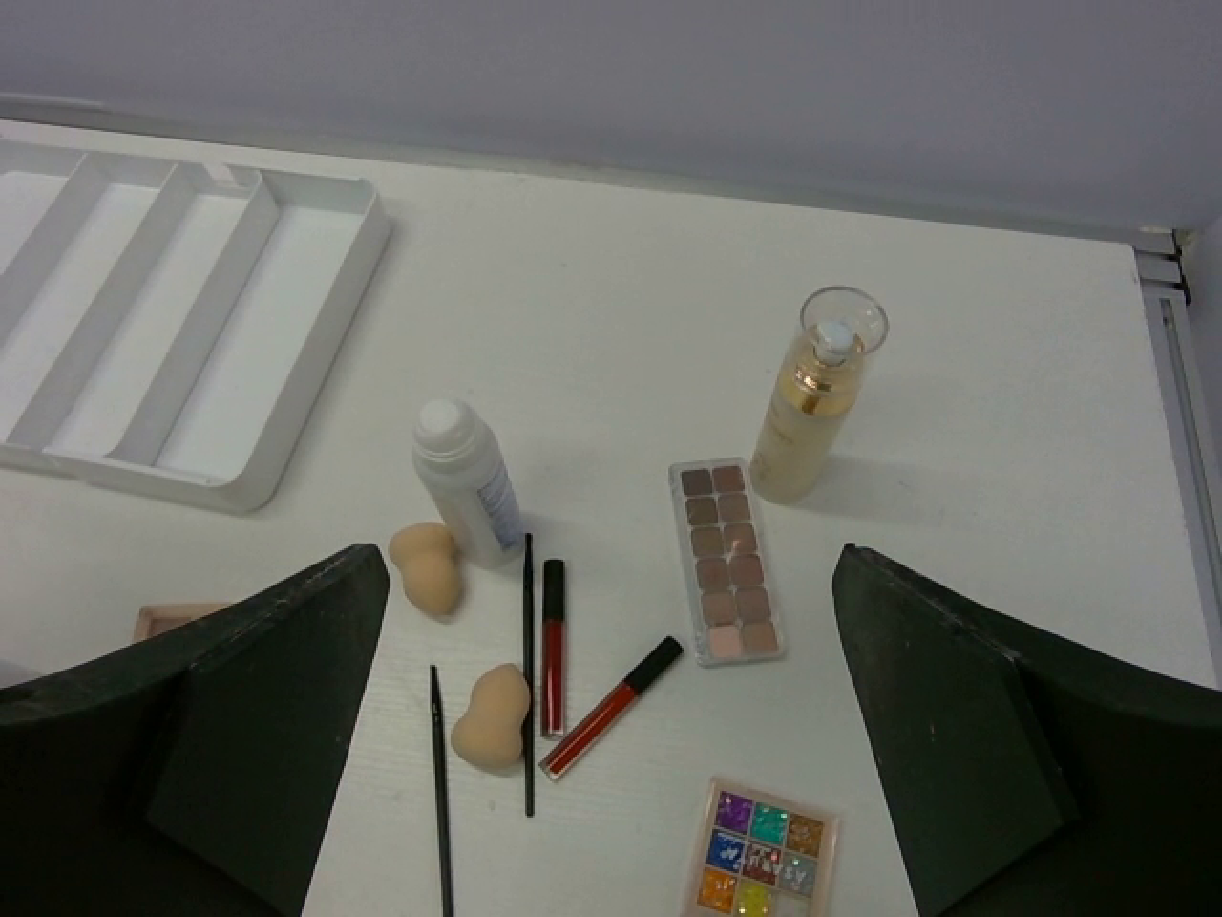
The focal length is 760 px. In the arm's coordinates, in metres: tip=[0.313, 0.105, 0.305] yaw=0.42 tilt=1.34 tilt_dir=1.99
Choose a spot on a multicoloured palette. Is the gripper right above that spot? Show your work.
Multicoloured palette: pixel (766, 849)
Going straight down, the gripper lands at: (622, 749)
Offset right in the picture: about 0.074 m
Offset up in the picture: about -0.050 m
Picture right, in the arm's axes = (cos(yaw), sin(yaw)) = (cos(0.42), sin(0.42)) = (0.913, 0.408)
Picture up, in the arm's axes = (-sin(yaw), cos(yaw)) = (-0.408, 0.913)
Move = offset right * picture right + offset up * picture up = 0.074 * (0.913, 0.408) + (-0.050) * (-0.408, 0.913) = (0.088, -0.015) m
New position = tip + move = (0.313, 0.105) + (0.088, -0.015) = (0.401, 0.090) m
Distance to move = sqrt(0.088^2 + (-0.015)^2) = 0.089 m
Lined up (within 0.02 m)? 0.089 >= 0.02, so no
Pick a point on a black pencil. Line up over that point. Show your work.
Black pencil: pixel (434, 688)
Going straight down, the gripper lands at: (622, 749)
Offset right in the picture: about -0.108 m
Offset up in the picture: about 0.033 m
Picture right, in the arm's axes = (cos(yaw), sin(yaw)) = (cos(0.42), sin(0.42)) = (0.913, 0.408)
Picture up, in the arm's axes = (-sin(yaw), cos(yaw)) = (-0.408, 0.913)
Move = offset right * picture right + offset up * picture up = -0.108 * (0.913, 0.408) + 0.033 * (-0.408, 0.913) = (-0.112, -0.014) m
New position = tip + move = (0.313, 0.105) + (-0.112, -0.014) = (0.201, 0.091) m
Distance to move = sqrt((-0.112)^2 + (-0.014)^2) = 0.113 m
Lined up before the move (within 0.02 m)? 0.113 >= 0.02, so no
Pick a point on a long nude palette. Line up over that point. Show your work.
Long nude palette: pixel (736, 621)
Going straight down, the gripper lands at: (622, 749)
Offset right in the picture: about 0.069 m
Offset up in the picture: about 0.070 m
Picture right, in the arm's axes = (cos(yaw), sin(yaw)) = (cos(0.42), sin(0.42)) = (0.913, 0.408)
Picture up, in the arm's axes = (-sin(yaw), cos(yaw)) = (-0.408, 0.913)
Move = offset right * picture right + offset up * picture up = 0.069 * (0.913, 0.408) + 0.070 * (-0.408, 0.913) = (0.034, 0.092) m
New position = tip + move = (0.313, 0.105) + (0.034, 0.092) = (0.347, 0.197) m
Distance to move = sqrt(0.034^2 + 0.092^2) = 0.098 m
Lined up before the move (within 0.02 m)? 0.098 >= 0.02, so no
